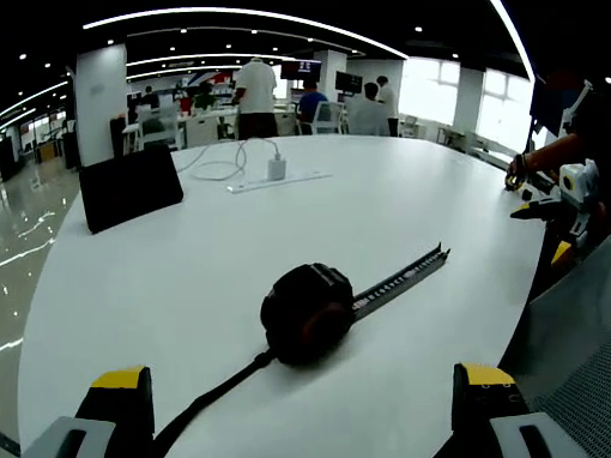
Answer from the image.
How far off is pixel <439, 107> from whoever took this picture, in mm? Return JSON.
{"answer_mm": 4858}
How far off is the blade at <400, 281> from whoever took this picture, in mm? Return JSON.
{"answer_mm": 320}
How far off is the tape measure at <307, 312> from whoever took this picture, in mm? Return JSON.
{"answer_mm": 192}
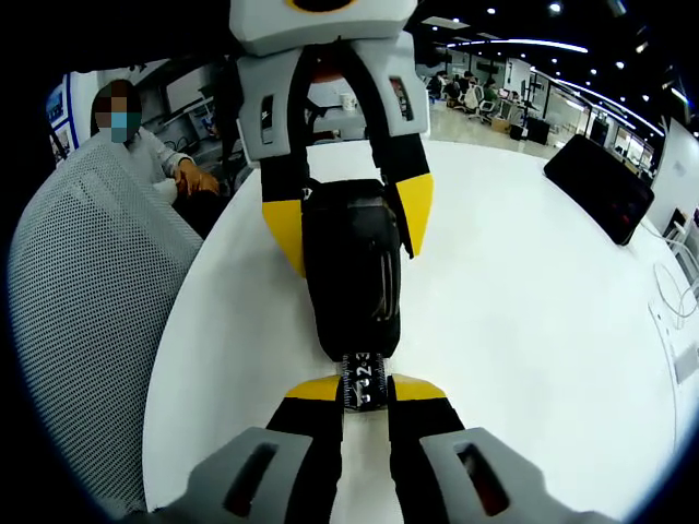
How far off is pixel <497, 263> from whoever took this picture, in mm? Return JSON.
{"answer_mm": 181}
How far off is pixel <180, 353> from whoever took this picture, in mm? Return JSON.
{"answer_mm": 135}
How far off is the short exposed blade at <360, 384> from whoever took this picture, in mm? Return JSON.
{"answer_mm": 114}
